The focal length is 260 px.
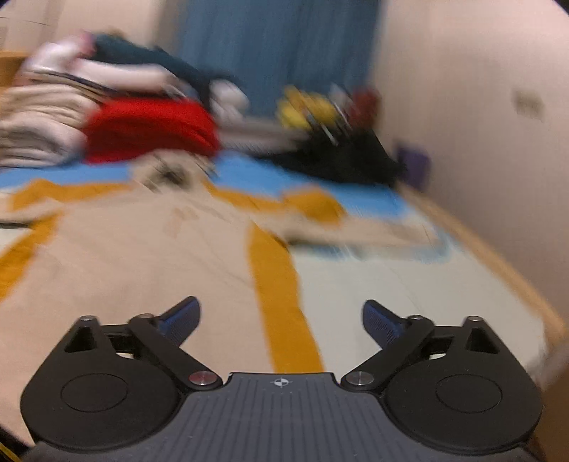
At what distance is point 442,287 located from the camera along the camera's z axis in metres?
0.531

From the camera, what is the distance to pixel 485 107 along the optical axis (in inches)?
37.14

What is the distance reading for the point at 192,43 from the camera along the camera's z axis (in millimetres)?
1610

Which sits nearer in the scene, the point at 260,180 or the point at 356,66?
the point at 260,180

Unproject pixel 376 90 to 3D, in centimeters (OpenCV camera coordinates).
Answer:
(60.2, -95.0, 143.1)

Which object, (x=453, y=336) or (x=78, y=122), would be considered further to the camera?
(x=78, y=122)

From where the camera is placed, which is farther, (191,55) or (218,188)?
(191,55)

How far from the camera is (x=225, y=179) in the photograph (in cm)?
88.9

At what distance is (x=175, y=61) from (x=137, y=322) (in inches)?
49.48

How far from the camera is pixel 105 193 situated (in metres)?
0.579

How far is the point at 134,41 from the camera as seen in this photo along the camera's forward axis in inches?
40.32

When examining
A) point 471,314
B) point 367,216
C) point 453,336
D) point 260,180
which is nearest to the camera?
point 453,336

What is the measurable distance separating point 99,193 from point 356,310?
66.4cm

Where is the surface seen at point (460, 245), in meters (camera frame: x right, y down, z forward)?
(0.593, 0.020, 0.745)

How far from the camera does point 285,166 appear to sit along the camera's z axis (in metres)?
1.134

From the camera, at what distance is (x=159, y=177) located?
2.316ft

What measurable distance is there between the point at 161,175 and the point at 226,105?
2.970 feet

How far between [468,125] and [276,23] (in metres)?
1.654

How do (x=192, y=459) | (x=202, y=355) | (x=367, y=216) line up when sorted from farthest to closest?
(x=367, y=216)
(x=202, y=355)
(x=192, y=459)

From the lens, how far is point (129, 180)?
0.661 m

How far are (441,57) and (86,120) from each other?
1973 millimetres

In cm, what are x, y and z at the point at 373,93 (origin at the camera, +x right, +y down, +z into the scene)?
(56.8, -90.8, 141.2)

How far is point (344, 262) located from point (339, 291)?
109 mm
